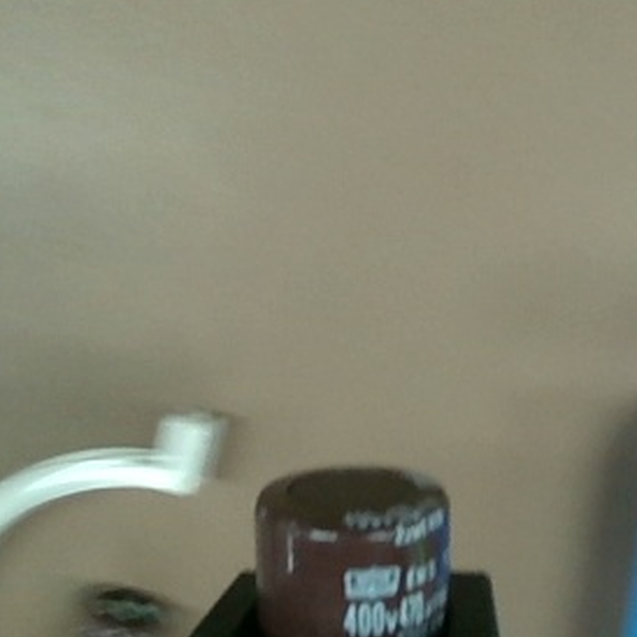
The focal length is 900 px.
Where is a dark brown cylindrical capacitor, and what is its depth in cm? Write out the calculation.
Position in the image: (349, 540)
Edge pixels: (256, 567), (447, 567)
Size in pixels = 447 - 256 = 191 px
Physical size ≈ 2.8 cm
Depth = focal length · physical size / size in pixels = 900 · 2.8 / 191 = 13.2 cm
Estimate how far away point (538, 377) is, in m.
0.329
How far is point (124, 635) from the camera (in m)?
0.316
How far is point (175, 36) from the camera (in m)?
0.318
